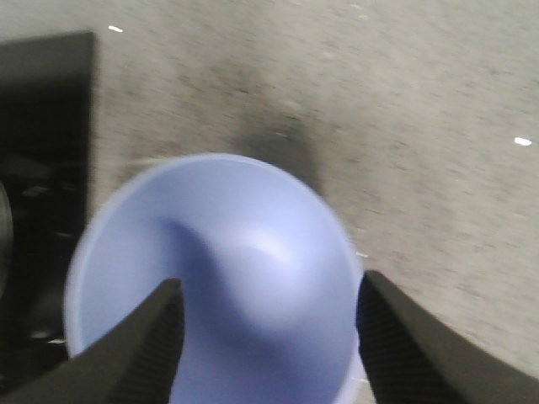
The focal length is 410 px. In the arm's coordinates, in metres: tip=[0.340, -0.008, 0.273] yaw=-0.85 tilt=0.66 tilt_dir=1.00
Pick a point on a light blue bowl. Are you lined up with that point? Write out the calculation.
Light blue bowl: pixel (261, 254)
Where the gripper would land if lowered straight down: (318, 305)
Error right in the picture ≈ -0.037 m
Error up in the picture ≈ 0.032 m
Picture right, in the arm's axes = (cos(yaw), sin(yaw)) = (cos(-0.85), sin(-0.85)) = (0.660, -0.751)
Picture up, in the arm's axes = (-sin(yaw), cos(yaw)) = (0.751, 0.660)
Move = error right × picture right + error up × picture up = -0.037 × (0.660, -0.751) + 0.032 × (0.751, 0.660) = (0.000, 0.049) m
New position = tip + move = (0.340, -0.008) + (0.000, 0.049) = (0.340, 0.041) m
Distance to move = √(0.000² + 0.049²) = 0.049 m
Lined up (within 0.02 m)? 0.049 ≥ 0.02, so no
